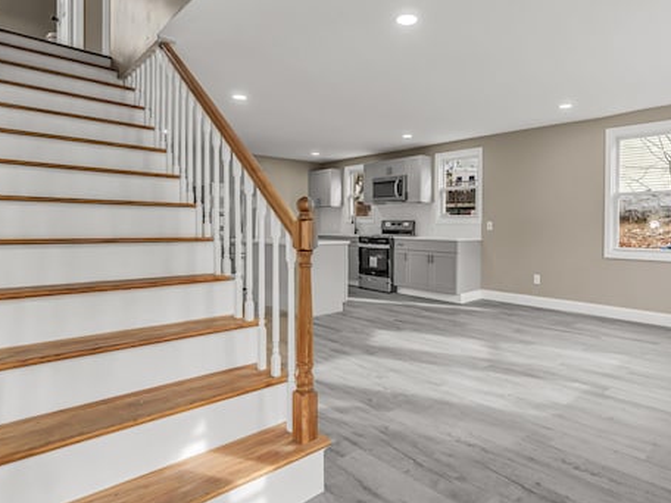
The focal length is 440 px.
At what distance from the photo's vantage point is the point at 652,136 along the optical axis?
4.51m

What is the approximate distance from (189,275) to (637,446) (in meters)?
2.45

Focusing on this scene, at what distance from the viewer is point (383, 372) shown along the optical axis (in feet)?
10.7

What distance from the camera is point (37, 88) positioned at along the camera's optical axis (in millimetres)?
3064

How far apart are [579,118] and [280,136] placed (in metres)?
4.00

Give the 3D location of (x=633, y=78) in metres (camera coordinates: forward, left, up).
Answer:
(3.57, -2.61, 1.52)

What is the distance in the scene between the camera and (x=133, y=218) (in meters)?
2.52

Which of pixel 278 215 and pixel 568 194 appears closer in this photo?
pixel 278 215

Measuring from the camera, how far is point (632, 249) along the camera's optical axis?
4698 millimetres

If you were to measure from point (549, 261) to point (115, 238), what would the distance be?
16.2 ft

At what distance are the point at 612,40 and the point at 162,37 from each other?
10.4 ft

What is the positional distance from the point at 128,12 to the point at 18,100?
1.12 meters

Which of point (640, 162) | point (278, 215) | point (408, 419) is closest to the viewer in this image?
point (278, 215)

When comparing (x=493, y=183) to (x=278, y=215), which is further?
(x=493, y=183)

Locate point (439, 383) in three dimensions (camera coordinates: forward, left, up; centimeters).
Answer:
(301, -72, -90)

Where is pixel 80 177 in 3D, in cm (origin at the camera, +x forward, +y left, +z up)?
(258, 140, 42)

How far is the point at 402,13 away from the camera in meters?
2.68

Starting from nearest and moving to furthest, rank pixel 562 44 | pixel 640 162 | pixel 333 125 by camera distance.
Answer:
1. pixel 562 44
2. pixel 640 162
3. pixel 333 125

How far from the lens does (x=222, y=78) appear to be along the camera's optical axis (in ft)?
13.4

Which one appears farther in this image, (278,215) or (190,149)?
(190,149)

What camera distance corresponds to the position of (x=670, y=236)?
4.45 meters

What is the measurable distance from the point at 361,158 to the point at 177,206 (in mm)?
5914

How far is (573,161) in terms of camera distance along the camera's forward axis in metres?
5.14
